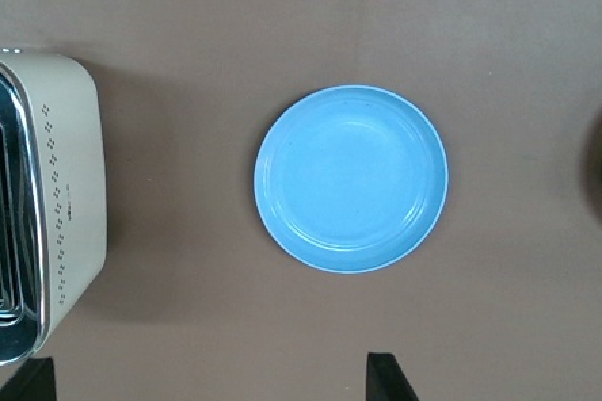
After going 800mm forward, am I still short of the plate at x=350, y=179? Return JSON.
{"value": false}
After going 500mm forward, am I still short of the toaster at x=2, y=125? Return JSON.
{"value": false}
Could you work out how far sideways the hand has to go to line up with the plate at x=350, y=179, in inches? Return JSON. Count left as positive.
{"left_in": -4.6}
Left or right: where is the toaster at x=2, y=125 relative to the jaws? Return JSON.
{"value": "left"}
